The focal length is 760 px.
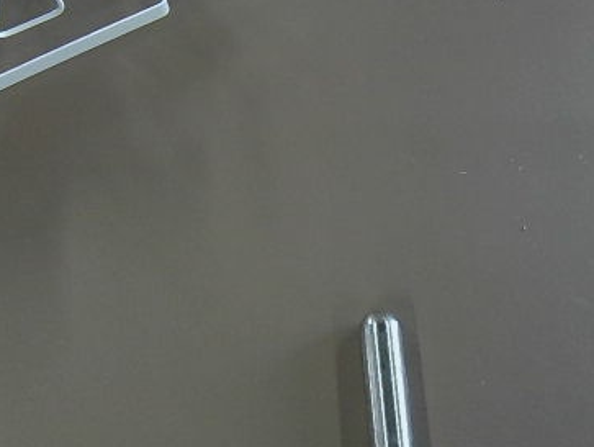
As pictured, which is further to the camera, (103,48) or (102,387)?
(103,48)

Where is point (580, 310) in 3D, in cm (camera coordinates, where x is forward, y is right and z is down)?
(44.1, 16.7, 5.1)

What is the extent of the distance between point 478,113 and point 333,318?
15.6 centimetres

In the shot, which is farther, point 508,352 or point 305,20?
point 305,20

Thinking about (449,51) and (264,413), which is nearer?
(264,413)

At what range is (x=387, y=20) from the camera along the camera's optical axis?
1.568ft

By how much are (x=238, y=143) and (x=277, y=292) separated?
0.305 ft

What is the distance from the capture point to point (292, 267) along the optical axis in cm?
44.3

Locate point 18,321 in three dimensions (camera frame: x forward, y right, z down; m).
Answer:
(0.434, -0.155, 0.055)

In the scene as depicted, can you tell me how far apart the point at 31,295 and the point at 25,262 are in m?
0.019

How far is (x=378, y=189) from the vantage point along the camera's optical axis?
0.454 m

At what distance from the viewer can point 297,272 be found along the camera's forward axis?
443mm

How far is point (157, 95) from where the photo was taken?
0.464 m

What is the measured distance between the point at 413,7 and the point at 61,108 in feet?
0.740

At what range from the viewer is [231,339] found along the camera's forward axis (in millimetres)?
434

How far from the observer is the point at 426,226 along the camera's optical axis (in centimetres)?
45.0

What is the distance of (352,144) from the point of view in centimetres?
46.0

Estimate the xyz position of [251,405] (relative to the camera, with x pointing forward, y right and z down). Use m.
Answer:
(0.426, -0.025, 0.101)

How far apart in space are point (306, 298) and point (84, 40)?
0.204 metres

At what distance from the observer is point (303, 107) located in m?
0.465

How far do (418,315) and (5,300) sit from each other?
234 millimetres
